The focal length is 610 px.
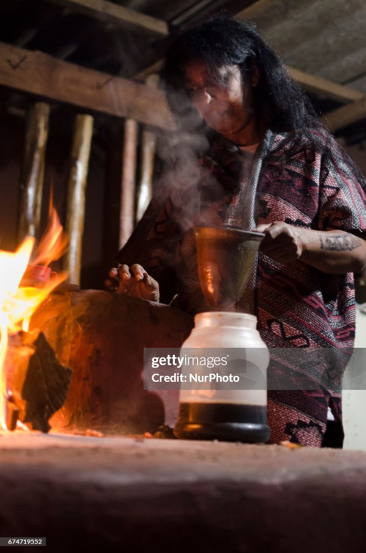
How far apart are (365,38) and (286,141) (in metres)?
2.26

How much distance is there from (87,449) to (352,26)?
3.75 meters

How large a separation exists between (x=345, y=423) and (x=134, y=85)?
2.91m

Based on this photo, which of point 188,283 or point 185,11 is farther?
point 185,11

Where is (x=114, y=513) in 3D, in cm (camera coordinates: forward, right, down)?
(78, -9, 30)

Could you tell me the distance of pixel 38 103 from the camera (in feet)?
13.7

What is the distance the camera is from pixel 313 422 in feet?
6.48

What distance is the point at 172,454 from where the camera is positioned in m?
0.98

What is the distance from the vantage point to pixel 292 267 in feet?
6.89

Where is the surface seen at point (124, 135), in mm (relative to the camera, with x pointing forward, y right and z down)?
(4441, -424, -1027)

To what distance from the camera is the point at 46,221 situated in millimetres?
4512

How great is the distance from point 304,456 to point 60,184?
4.10m

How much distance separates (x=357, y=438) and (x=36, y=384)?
11.8 feet

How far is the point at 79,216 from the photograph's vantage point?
4.30m

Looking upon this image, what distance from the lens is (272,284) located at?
208cm

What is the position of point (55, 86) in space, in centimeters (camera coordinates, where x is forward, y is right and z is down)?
(412, -87, -129)

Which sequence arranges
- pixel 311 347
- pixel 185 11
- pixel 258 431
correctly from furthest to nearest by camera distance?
1. pixel 185 11
2. pixel 311 347
3. pixel 258 431

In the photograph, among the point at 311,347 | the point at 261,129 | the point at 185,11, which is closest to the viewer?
the point at 311,347

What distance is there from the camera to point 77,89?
4203 millimetres

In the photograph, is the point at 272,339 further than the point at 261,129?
No

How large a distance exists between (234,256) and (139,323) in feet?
1.88

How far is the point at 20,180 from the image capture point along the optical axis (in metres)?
4.21

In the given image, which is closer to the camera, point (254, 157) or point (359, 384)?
point (254, 157)
